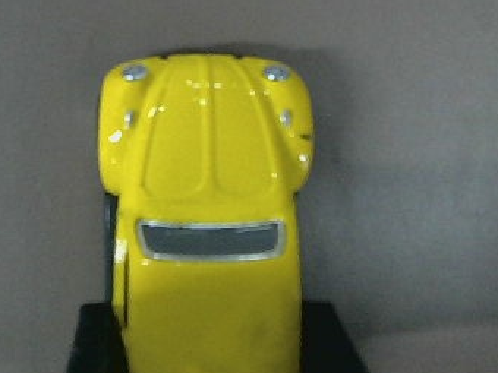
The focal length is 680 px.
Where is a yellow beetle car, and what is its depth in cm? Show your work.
Pixel: (204, 133)
Opposite edges: (113, 247), (298, 247)
Apparent size = 298 - 113 = 185 px
Actual size ≈ 3.7 cm
Depth = focal length * actual size / apparent size = 680 * 3.7 / 185 = 13.6 cm
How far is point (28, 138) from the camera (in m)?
0.172
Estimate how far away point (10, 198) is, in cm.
17.2
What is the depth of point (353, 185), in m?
0.172
